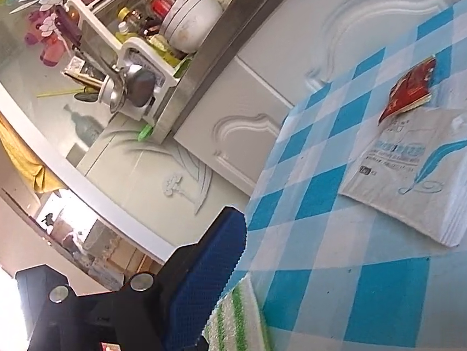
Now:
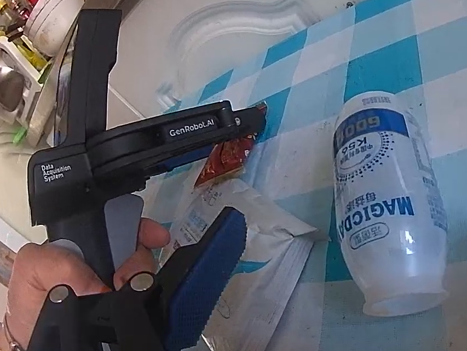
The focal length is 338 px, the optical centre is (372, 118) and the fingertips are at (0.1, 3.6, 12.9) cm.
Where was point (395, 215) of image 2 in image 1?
out of view
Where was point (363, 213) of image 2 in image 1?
out of view
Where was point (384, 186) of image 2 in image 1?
out of view
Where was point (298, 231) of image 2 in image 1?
out of view
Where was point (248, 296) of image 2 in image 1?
[459, 169]
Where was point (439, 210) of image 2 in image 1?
out of view
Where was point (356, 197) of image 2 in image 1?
out of view
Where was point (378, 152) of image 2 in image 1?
out of view
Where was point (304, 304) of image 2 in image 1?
out of view
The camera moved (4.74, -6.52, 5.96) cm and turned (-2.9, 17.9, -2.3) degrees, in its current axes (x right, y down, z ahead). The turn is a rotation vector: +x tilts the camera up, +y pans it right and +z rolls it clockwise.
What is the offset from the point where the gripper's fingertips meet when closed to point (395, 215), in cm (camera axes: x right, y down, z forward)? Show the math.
Match in image 1: out of view, so can't triangulate
Depth by eye ≈ 10.8 cm
Right of the camera = (x - centre x) × depth / focal length = (395 - 372) × 10.8 / 338 = 0.7 cm
Down from the camera = (y - centre y) × depth / focal length = (215 - 118) × 10.8 / 338 = 3.1 cm
From the fingertips = (right, down, depth) - fingertips = (0.7, 3.1, 10.8) - (0.1, 3.6, 12.9) = (0.6, -0.5, -2.1) cm
Is that point where the fingertips would close? yes
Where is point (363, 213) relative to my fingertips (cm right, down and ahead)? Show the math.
Match in image 1: out of view, so can't triangulate
Depth by eye ≈ 11.3 cm
Right of the camera = (x - centre x) × depth / focal length = (363 - 372) × 11.3 / 338 = -0.3 cm
Down from the camera = (y - centre y) × depth / focal length = (213 - 118) × 11.3 / 338 = 3.2 cm
From the fingertips = (right, down, depth) - fingertips = (-0.3, 3.2, 11.3) - (0.1, 3.6, 12.9) = (-0.4, -0.4, -1.6) cm
Is that point where the fingertips would close? yes
